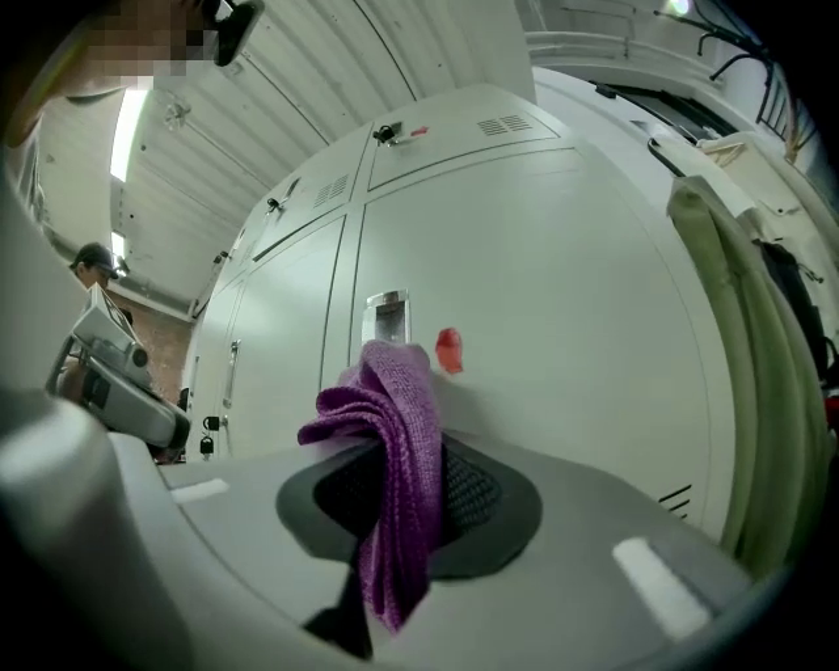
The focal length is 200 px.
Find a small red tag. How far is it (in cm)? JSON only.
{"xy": [448, 349], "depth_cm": 13.2}
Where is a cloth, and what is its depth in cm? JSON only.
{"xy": [390, 395], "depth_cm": 9.2}
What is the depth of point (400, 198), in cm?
20.6
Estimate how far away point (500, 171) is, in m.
0.166
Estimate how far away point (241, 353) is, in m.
0.246
